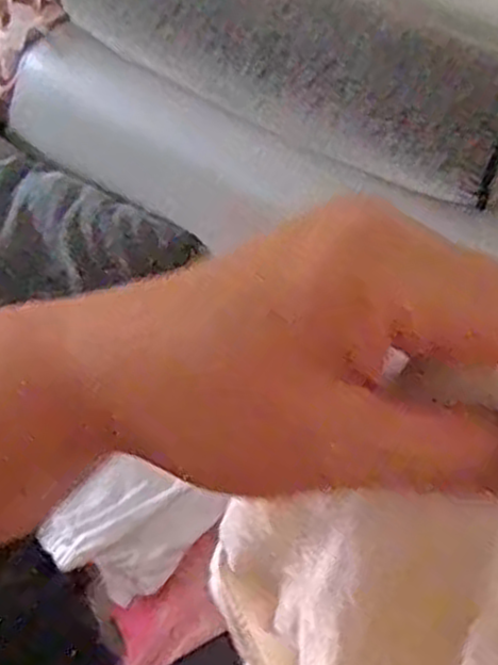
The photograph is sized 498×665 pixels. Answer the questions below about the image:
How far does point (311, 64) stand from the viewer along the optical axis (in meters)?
0.868

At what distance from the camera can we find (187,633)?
3.037 feet

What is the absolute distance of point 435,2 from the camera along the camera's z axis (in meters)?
0.904

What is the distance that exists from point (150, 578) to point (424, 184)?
20.42 inches

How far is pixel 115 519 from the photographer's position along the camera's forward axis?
37.17 inches

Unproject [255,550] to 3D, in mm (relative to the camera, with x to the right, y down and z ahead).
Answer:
(3, 95, 360)

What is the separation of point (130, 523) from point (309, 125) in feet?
1.569

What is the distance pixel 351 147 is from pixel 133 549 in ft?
1.614

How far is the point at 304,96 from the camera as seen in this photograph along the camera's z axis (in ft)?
2.901

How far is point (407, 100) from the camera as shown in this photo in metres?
0.836

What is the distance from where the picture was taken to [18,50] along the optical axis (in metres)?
1.167

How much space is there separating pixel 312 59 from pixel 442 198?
0.194 meters

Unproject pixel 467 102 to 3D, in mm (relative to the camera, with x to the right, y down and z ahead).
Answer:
(213, -222, 819)

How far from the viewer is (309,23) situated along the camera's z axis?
2.820ft

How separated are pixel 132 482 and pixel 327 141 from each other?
0.450 metres

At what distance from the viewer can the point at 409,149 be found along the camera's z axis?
84.9 centimetres

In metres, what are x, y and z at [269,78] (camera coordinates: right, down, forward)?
(0.023, -0.271, 0.910)

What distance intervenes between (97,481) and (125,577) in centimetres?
12.6
